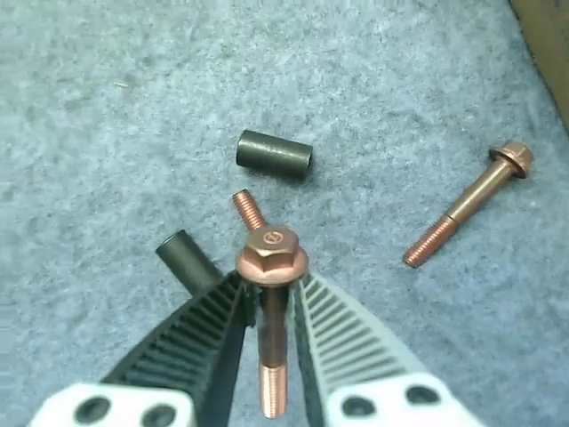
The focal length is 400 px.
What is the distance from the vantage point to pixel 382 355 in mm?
86

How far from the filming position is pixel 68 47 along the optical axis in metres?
0.207

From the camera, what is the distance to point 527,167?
18.1 centimetres

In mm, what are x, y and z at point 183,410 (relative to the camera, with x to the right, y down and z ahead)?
(-17, 34, 69)

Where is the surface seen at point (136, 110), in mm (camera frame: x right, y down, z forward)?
(-76, -52, 206)

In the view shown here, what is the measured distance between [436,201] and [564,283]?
7.3cm

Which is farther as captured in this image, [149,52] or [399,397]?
[149,52]

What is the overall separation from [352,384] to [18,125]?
21.7 cm

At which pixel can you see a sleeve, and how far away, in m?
(274,154), 0.187 m

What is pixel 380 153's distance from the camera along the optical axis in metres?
0.198

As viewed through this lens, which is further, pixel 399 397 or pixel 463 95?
pixel 463 95

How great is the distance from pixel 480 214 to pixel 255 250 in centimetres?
13.7

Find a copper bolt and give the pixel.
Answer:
(272, 307)

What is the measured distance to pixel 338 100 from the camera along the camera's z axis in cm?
19.8

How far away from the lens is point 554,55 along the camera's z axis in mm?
176

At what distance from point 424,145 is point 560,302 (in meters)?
0.101

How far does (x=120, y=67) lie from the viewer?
0.674 feet

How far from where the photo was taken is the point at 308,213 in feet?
0.663
